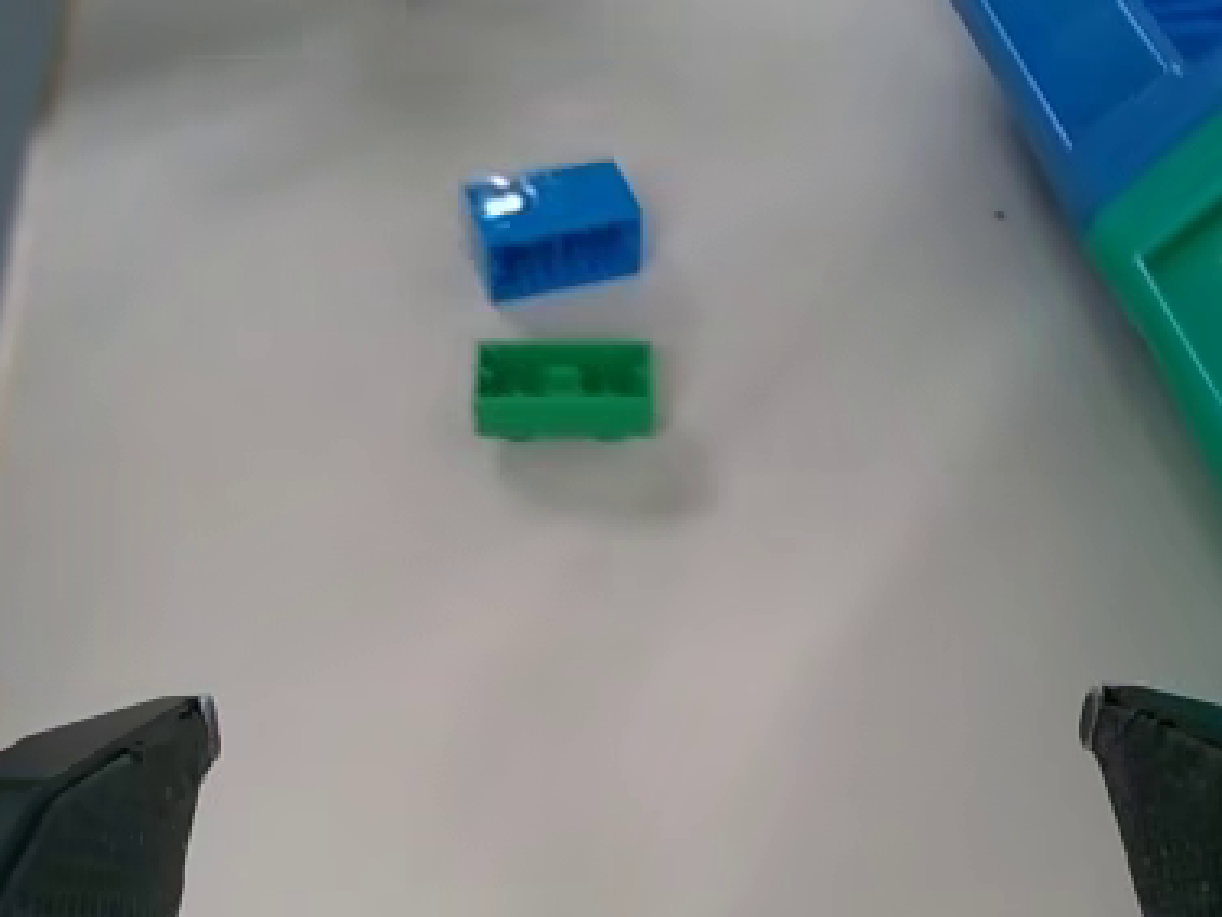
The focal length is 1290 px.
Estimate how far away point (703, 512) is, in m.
0.224
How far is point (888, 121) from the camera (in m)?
0.286
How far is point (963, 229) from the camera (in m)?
0.264
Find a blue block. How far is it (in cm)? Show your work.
Position in the image: (554, 225)
Edge pixels: (480, 242), (642, 208)
Apparent size = √((642 − 480)² + (242 − 208)²) = 166 px
Real size ≈ 3.2 cm
Distance = focal length × real size / apparent size = 1290 × 3.2 / 166 = 24.9 cm
